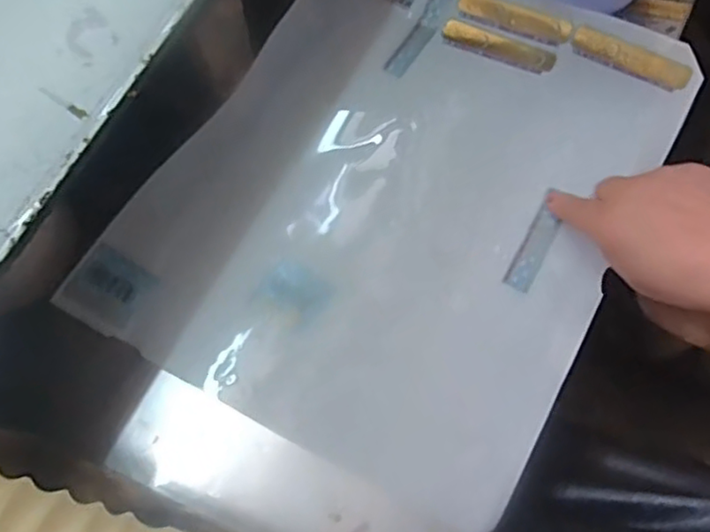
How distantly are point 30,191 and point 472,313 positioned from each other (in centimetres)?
27.2

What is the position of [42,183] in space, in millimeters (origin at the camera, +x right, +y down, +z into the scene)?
(-168, -45, 374)

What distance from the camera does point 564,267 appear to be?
0.439m

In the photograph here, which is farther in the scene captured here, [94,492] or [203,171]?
[203,171]

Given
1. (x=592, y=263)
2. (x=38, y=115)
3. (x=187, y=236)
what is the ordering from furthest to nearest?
(x=187, y=236)
(x=592, y=263)
(x=38, y=115)

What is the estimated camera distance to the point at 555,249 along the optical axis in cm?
44.6

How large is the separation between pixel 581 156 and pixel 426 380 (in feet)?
0.673

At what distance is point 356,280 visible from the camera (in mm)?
454

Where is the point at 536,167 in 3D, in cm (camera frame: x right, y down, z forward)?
(13.6, -7.3, 47.2)

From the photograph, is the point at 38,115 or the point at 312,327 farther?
the point at 312,327

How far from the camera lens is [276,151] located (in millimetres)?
505

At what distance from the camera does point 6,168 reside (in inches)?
15.22

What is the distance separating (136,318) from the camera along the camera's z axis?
47.1 centimetres

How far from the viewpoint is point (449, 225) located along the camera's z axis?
458 mm

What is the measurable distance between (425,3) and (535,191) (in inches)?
7.49

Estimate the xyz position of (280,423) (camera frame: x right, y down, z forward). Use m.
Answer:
(-0.046, 0.103, 0.428)

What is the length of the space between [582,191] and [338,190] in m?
0.178

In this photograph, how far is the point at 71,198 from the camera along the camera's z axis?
48.6 centimetres

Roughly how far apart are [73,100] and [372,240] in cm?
20.2

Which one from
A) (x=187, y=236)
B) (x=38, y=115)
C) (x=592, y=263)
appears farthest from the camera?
(x=187, y=236)

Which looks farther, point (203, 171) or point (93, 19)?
point (203, 171)

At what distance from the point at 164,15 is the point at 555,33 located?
0.292 meters

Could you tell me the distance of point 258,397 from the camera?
43.7 cm
